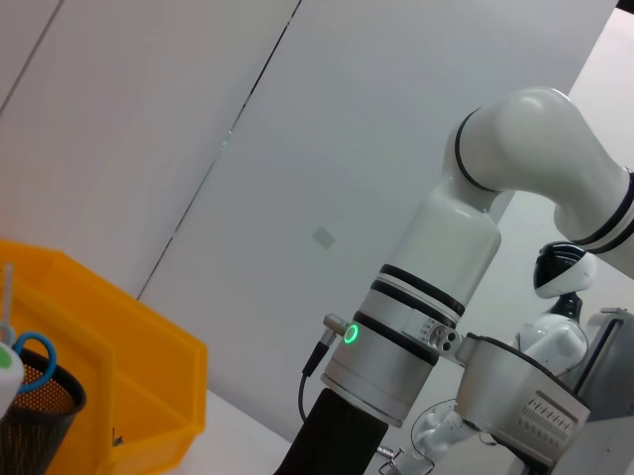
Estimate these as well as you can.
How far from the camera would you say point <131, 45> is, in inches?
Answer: 23.9 in or so.
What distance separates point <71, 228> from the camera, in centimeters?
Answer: Point <71, 228> sits about 66.5 cm away.
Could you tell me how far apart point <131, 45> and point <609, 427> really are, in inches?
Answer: My estimate is 70.4 in.
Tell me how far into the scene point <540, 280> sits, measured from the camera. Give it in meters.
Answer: The camera is 2.025 m from point <540, 280>.
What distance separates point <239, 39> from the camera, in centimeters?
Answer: Point <239, 39> sits about 79.4 cm away.
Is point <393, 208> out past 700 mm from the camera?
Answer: yes
